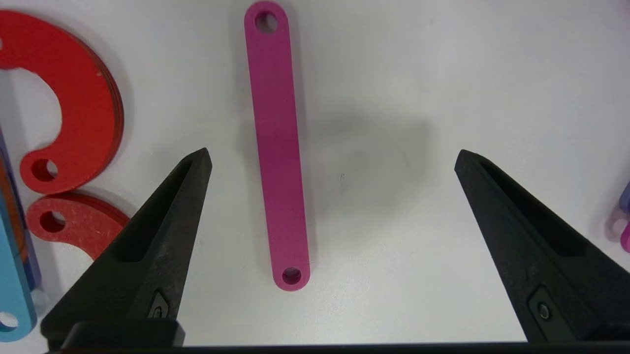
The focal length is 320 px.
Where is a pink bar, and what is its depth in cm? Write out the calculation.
Pixel: (277, 148)
Endpoints: (257, 147), (298, 144)
Size in the image = √((298 − 257)² + (147 − 144)²) = 41 px
Physical size ≈ 1.8 cm
Distance = focal length × physical size / size in the image = 320 × 1.8 / 41 = 14.0 cm
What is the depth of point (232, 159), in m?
0.14
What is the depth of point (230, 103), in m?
0.14
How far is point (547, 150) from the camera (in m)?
0.16
